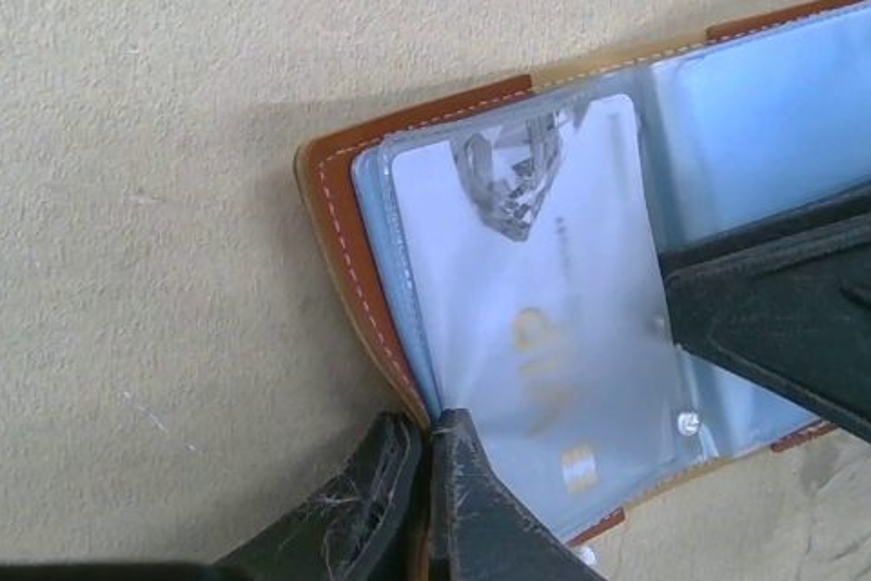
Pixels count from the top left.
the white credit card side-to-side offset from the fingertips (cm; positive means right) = +2.0
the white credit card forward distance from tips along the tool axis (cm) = 2.3
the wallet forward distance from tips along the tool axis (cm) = 2.8
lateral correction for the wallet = right
